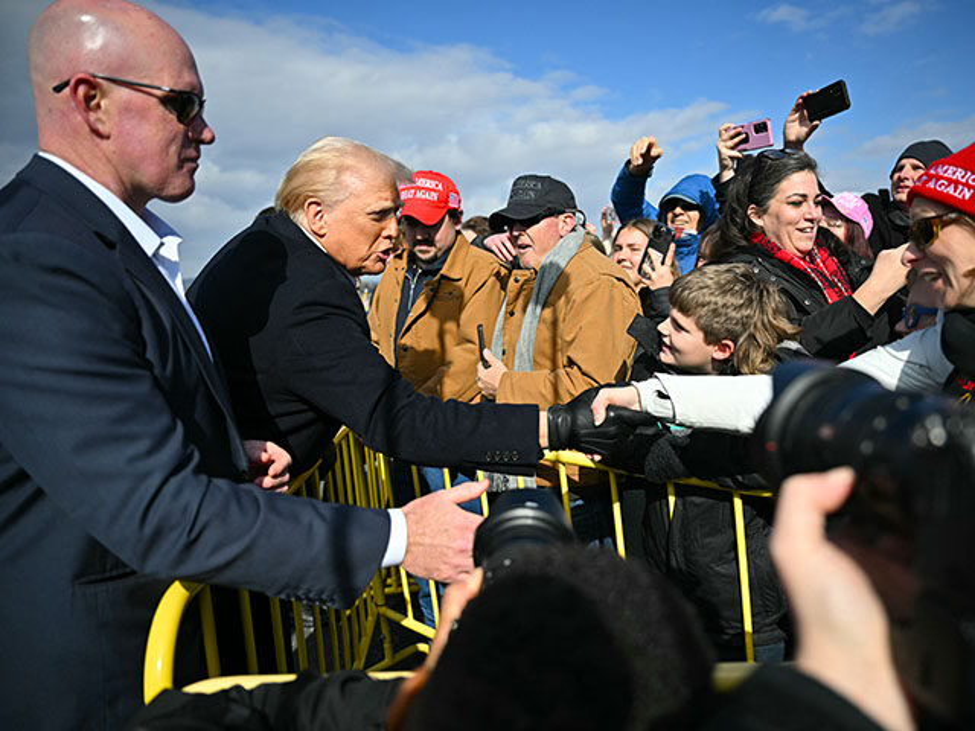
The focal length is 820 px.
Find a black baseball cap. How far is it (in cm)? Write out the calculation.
Position in the image: (533, 200)
Edges: (488, 220), (569, 188)
Size in the image = √((569 - 488)² + (220 - 188)²) = 87 px
Physical size ≈ 22.6 cm
Distance from the camera = focal length × physical size / size in the image = 820 × 22.6 / 87 = 213.0 cm
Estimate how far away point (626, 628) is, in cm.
72.1
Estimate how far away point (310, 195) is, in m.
1.462
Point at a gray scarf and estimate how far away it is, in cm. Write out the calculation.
Position in the image: (530, 329)
Edges: (491, 488), (573, 229)
Size in the image = √((573 - 491)² + (488 - 229)²) = 272 px
Physical size ≈ 64.4 cm
Distance from the camera = focal length × physical size / size in the image = 820 × 64.4 / 272 = 194.1 cm
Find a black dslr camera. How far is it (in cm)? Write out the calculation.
Position in the image: (518, 529)
Edges: (474, 558), (558, 503)
Size in the image = √((558 - 474)² + (558 - 503)²) = 100 px
Physical size ≈ 10.5 cm
Distance from the camera = focal length × physical size / size in the image = 820 × 10.5 / 100 = 86.1 cm
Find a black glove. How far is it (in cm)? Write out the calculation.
Position in the image: (584, 428)
Edges: (549, 427), (655, 422)
Size in the image = √((655 - 549)² + (427 - 422)²) = 106 px
Physical size ≈ 18.3 cm
Distance from the camera = focal length × physical size / size in the image = 820 × 18.3 / 106 = 141.6 cm
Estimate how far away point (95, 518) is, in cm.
93.6
